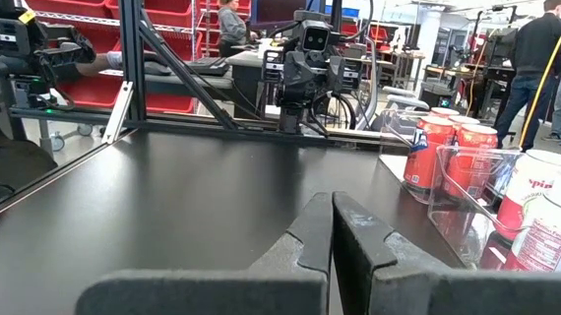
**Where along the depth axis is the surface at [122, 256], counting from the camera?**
337 millimeters

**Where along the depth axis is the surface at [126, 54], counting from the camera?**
676 millimeters

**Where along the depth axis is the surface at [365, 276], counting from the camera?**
68 millimeters

